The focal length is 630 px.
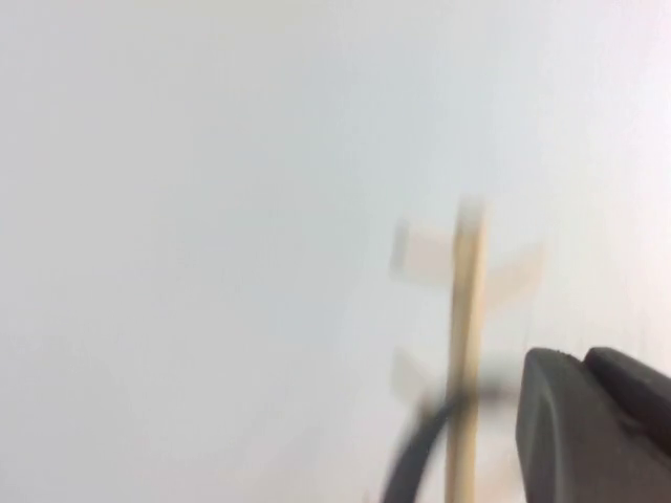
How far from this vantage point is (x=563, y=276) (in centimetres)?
54.9

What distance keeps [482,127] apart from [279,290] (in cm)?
21.5

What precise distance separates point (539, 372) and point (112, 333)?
1.543 feet

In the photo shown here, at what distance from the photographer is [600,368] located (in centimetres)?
10.5

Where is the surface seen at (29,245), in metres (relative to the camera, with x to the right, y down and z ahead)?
(-0.235, -0.011, 0.505)

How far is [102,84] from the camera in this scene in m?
0.485

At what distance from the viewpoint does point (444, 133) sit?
52.2cm

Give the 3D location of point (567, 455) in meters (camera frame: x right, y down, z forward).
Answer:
(0.030, 0.025, 0.080)

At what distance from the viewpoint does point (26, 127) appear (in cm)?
48.6

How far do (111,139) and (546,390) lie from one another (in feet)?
1.503

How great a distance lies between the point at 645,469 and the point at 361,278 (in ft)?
1.508

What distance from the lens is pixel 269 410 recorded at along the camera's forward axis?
54.5 cm

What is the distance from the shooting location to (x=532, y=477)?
0.109 meters

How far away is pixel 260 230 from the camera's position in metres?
0.520

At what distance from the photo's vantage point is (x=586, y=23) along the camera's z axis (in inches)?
20.14

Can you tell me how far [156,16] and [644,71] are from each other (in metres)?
0.389

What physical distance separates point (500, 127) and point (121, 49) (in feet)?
0.999

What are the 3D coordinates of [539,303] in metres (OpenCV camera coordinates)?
(0.182, 0.038, 0.551)

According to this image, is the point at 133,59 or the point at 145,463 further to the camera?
the point at 145,463
